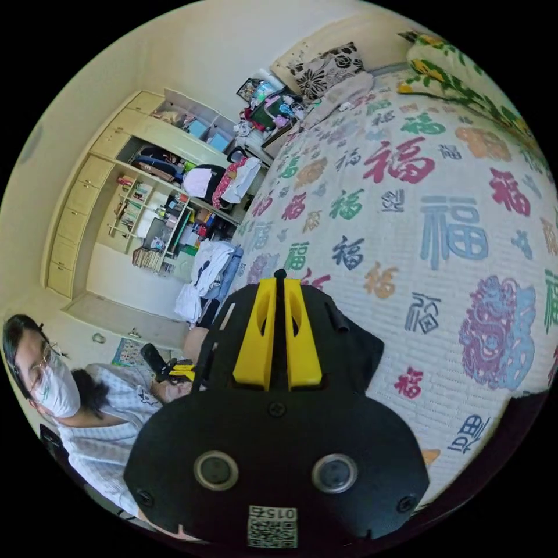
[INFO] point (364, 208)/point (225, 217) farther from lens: point (225, 217)
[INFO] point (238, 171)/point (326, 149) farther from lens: point (238, 171)
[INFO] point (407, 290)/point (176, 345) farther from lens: point (176, 345)
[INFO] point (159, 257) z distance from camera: 1.714m
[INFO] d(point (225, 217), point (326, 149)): 1.774m
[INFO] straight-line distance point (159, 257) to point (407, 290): 2.318m
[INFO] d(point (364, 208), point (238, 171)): 1.284m
